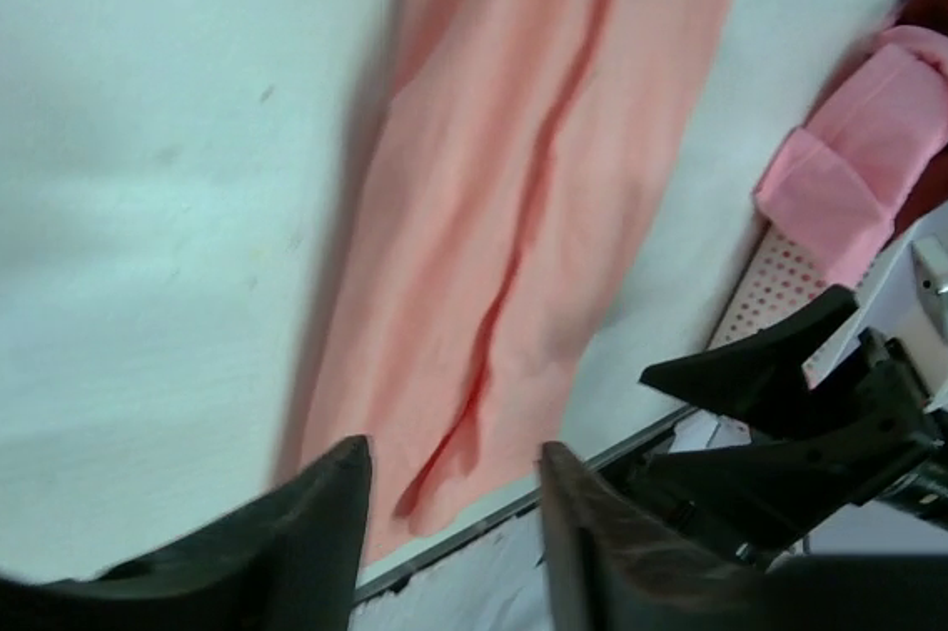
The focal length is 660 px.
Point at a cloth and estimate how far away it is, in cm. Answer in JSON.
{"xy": [835, 186], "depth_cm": 50.0}
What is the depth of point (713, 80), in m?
0.363
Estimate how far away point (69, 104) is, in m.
0.140
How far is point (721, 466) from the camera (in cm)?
32.5
